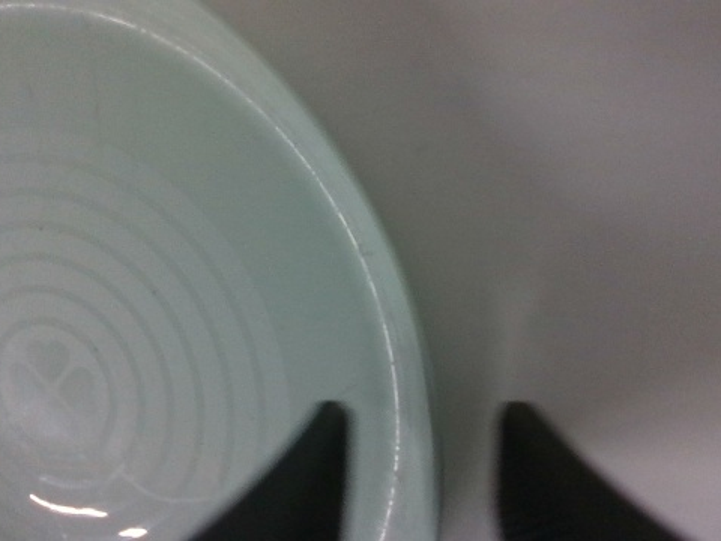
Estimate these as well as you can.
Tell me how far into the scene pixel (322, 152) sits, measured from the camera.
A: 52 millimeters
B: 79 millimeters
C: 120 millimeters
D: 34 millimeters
C: 120 millimeters

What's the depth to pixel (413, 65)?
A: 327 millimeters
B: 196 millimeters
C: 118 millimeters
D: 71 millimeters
C: 118 millimeters

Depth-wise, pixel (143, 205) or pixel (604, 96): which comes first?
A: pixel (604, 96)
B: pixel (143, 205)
A: pixel (604, 96)

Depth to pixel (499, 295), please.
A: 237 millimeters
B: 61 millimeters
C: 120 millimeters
C: 120 millimeters

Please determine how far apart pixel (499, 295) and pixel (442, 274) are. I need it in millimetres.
11 millimeters

